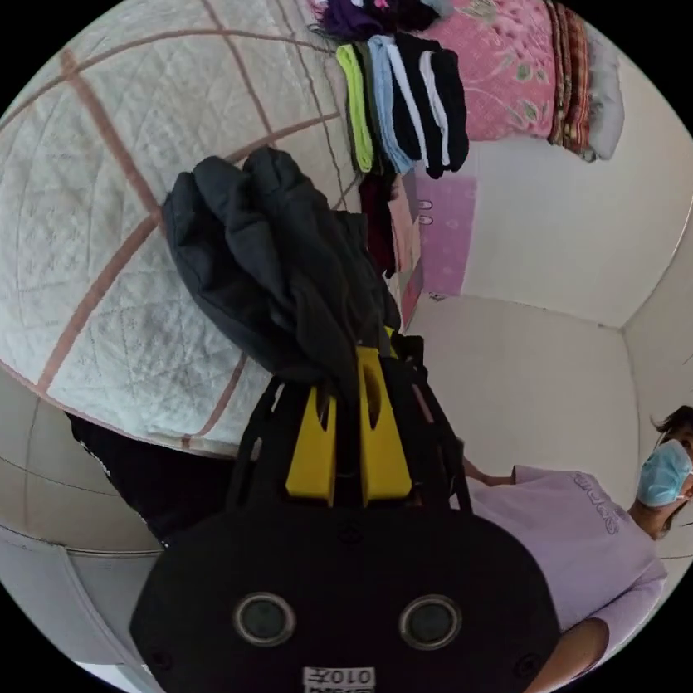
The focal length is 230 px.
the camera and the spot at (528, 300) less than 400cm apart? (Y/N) Y
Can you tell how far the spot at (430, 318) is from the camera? 212.2cm
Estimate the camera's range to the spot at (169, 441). 25.1cm
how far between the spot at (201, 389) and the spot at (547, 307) 273.8cm
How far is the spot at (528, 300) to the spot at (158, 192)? 266.0cm
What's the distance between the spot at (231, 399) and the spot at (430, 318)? 208.5cm
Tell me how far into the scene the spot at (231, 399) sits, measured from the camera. 30.3cm
